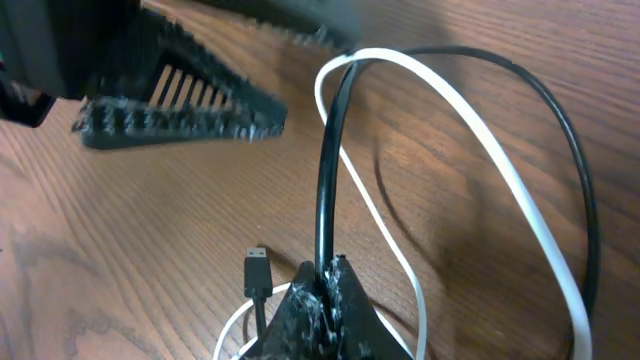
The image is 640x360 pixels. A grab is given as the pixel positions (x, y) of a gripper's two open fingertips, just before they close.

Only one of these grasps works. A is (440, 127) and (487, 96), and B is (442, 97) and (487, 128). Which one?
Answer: A

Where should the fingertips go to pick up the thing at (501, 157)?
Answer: [[355, 73], [523, 87]]

